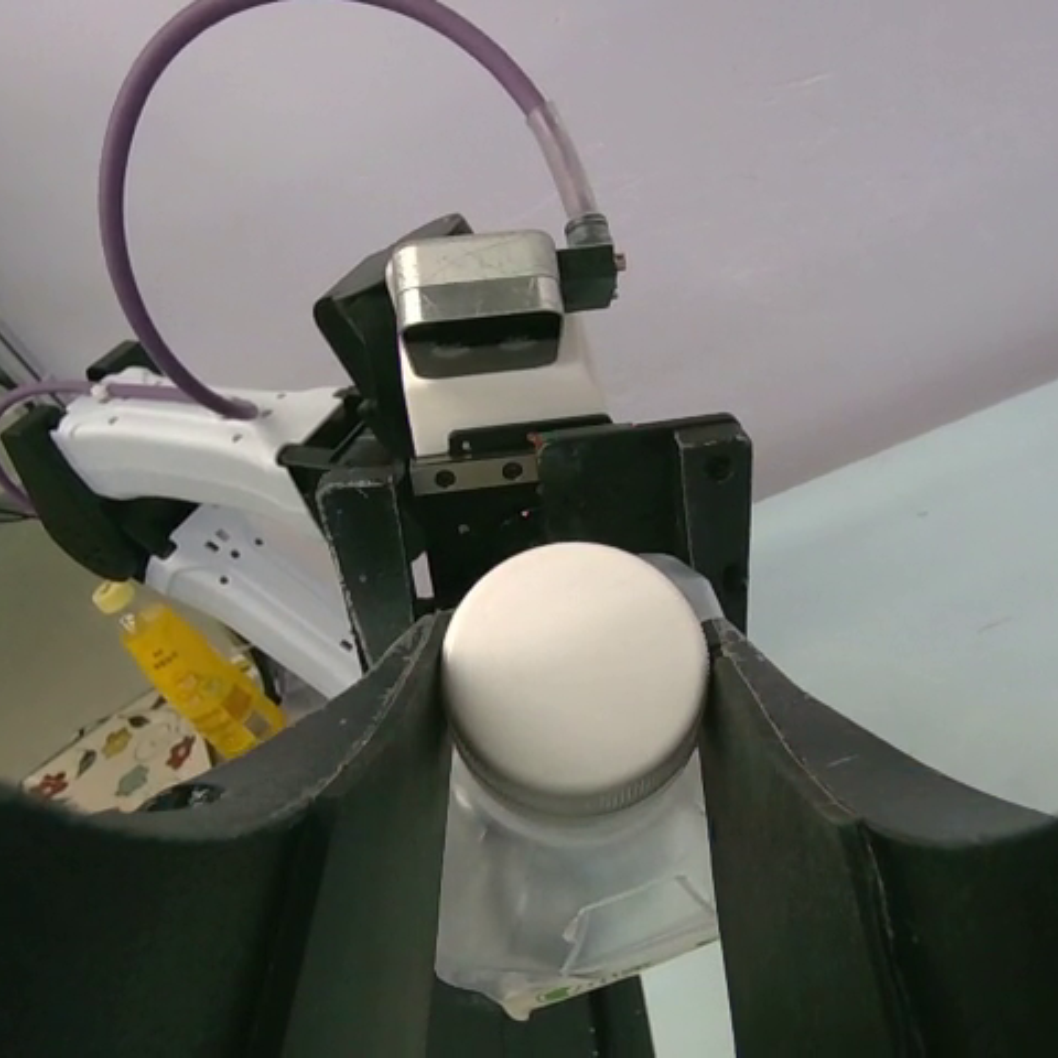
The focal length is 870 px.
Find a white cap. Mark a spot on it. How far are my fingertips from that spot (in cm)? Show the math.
Where the fingertips would meet: at (580, 632), depth ≈ 14.9 cm
White cap: at (574, 666), depth ≈ 12.6 cm
Forward = object depth - fingertip depth = 12.6 - 14.9 = -2.3 cm
Right of the fingertips ≈ -0.1 cm
Down from the fingertips ≈ 0.2 cm
Distance = √(forward² + right² + down²) = √((-2.3)² + (-0.1)² + 0.2²) = 2.3 cm
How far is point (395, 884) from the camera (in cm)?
10.5
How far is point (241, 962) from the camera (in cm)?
6.1
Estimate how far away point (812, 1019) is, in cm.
8.3
